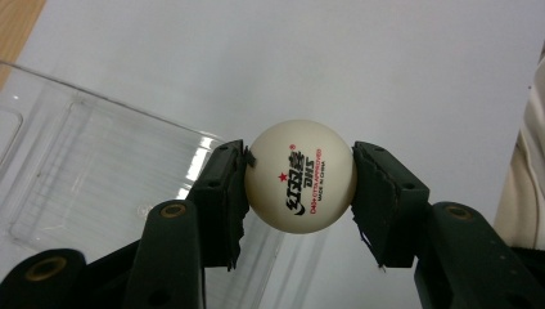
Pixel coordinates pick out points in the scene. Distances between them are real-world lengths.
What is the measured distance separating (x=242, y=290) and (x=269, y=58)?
21.7 centimetres

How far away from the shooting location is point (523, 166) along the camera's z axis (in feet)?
0.962

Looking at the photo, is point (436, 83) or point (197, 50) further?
point (197, 50)

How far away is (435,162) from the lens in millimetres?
250

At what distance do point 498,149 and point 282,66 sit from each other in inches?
8.32

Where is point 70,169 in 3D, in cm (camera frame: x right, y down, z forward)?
(-20.0, 1.4, 27.3)

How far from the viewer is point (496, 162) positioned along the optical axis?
0.808 feet

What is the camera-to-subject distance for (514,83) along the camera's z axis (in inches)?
10.05

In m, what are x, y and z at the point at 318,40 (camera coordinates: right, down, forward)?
(0.045, -0.113, 0.275)

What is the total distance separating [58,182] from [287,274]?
0.238 m

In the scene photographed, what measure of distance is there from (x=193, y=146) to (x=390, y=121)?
7.34 inches

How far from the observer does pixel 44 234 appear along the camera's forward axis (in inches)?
10.40

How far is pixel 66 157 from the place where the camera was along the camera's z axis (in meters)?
0.275

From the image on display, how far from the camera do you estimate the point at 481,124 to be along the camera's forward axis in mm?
252

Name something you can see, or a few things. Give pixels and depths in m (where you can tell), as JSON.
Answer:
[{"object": "white ping-pong ball", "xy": [298, 175], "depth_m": 0.081}, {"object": "clear plastic tray", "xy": [97, 174]}]

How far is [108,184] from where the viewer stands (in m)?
0.268

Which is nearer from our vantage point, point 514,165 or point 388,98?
point 388,98
